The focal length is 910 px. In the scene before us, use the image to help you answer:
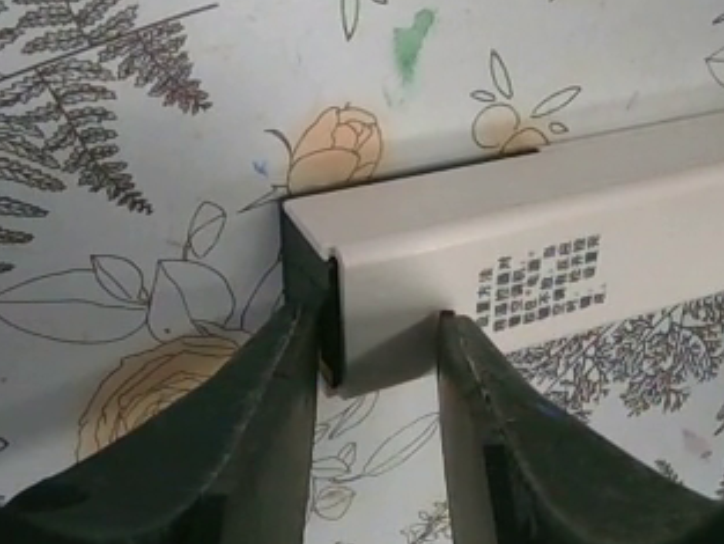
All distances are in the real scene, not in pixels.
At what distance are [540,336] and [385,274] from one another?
3.6 centimetres

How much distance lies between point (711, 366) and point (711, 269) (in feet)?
0.220

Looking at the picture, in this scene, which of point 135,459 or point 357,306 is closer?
point 135,459

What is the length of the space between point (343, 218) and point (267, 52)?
0.029 meters

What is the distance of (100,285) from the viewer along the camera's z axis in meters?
0.150

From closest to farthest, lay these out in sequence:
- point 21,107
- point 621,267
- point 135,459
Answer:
point 135,459, point 21,107, point 621,267

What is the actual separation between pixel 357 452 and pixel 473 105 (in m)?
0.076

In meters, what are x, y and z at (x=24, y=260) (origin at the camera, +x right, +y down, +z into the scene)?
(-0.053, -0.002, 0.142)

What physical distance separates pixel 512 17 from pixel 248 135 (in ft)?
0.168

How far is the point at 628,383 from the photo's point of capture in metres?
0.217

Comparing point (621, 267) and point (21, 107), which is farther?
point (621, 267)

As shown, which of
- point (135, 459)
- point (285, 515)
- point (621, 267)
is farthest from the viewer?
point (621, 267)

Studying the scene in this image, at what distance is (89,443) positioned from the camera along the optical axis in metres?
0.163

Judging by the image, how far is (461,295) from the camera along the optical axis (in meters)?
0.147

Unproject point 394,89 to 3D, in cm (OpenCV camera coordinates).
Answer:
(0.6, -3.1, 15.4)

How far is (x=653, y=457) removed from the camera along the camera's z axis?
0.236 metres

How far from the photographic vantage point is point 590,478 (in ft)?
0.263

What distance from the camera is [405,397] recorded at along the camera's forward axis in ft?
0.621

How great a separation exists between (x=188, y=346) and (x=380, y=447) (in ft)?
0.172

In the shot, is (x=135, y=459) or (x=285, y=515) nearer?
(x=135, y=459)

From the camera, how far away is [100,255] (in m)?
0.147

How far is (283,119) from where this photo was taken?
0.149 m

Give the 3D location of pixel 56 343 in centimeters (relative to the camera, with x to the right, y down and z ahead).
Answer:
(-5.0, 1.2, 15.1)
